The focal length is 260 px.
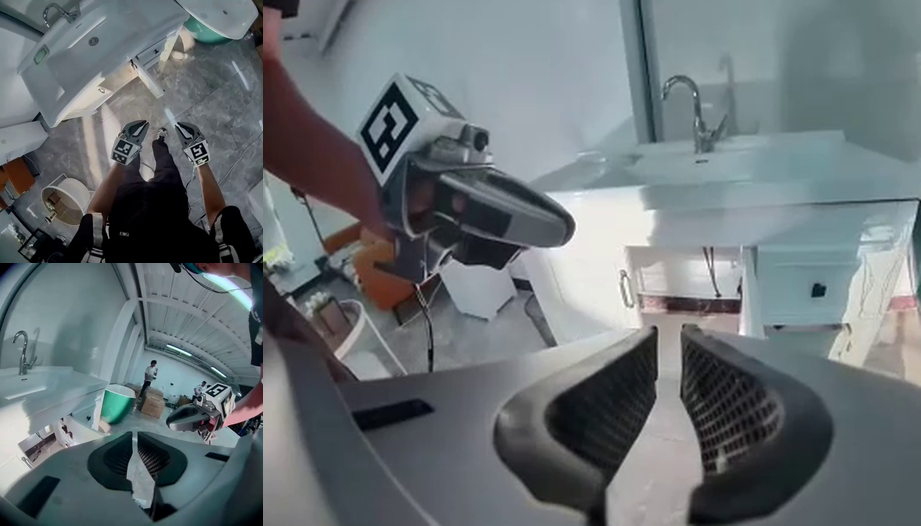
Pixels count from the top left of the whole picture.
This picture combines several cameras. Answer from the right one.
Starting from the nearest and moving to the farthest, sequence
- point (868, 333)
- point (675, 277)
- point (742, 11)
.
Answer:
point (868, 333) < point (742, 11) < point (675, 277)

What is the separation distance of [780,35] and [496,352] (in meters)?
1.83

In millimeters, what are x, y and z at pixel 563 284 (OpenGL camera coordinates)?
(-83, -61, -776)

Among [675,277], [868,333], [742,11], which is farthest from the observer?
[675,277]

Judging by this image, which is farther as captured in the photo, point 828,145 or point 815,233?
point 828,145

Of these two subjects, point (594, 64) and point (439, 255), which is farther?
point (594, 64)

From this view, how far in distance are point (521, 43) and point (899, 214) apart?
1374mm

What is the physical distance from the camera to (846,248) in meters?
0.34

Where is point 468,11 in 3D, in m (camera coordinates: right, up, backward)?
(-0.717, 1.137, -0.915)

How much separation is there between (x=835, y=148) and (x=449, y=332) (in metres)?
2.00

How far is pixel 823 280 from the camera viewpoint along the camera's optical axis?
1.313 feet

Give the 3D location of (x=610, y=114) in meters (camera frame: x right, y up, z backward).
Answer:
(0.046, 0.541, -0.862)

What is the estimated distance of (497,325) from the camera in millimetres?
1519

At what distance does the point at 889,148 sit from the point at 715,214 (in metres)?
0.92

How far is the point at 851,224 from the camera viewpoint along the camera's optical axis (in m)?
0.32

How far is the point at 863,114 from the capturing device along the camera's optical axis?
0.49 metres

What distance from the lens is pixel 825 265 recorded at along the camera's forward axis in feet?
1.25

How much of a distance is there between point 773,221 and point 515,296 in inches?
61.96

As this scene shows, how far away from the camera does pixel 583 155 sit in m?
1.00

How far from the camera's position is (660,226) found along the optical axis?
1.698 feet

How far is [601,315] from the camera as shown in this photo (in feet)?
2.53

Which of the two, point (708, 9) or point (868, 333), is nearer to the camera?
point (868, 333)

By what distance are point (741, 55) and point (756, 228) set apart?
724mm
